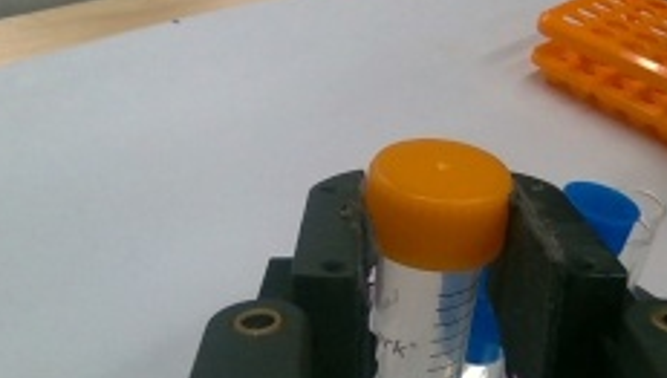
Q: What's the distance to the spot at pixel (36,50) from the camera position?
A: 45.0 centimetres.
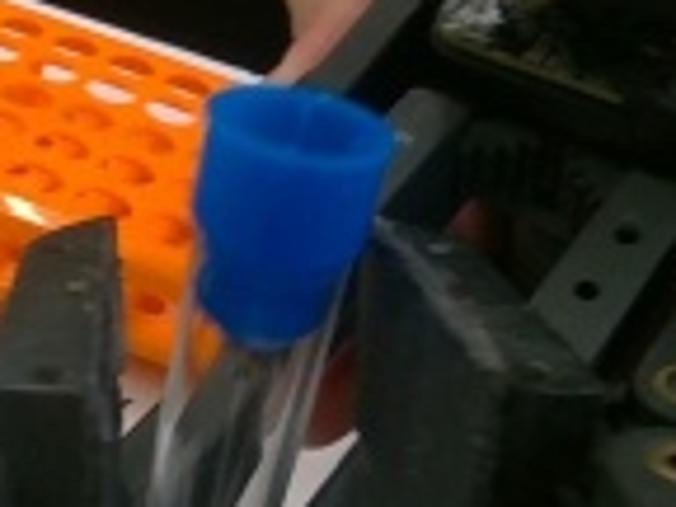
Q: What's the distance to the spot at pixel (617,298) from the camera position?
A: 13.1 centimetres.
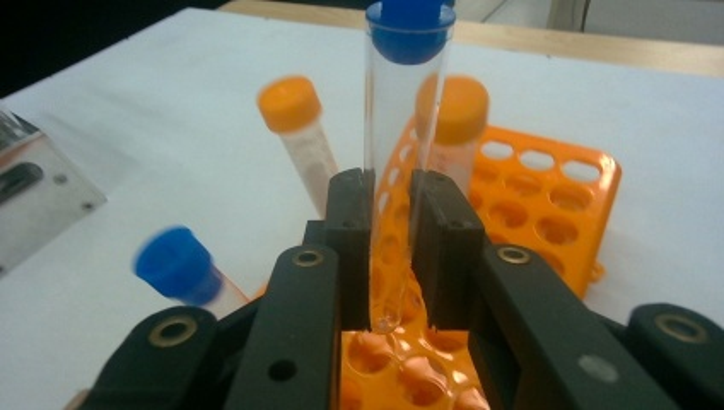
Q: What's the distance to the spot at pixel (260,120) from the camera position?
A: 36.5 centimetres.
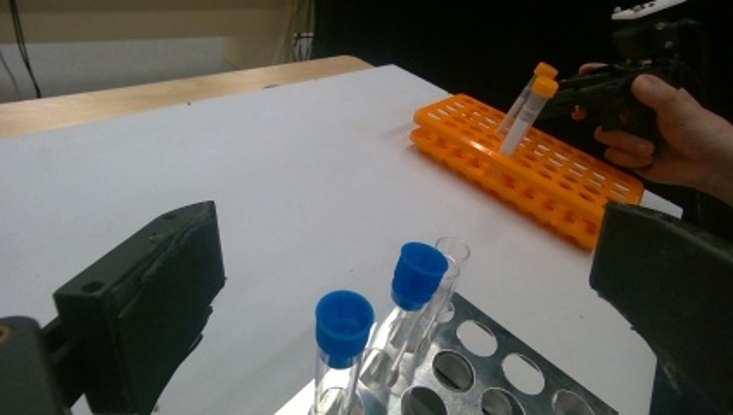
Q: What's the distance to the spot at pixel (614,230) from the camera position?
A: 8.5 centimetres.
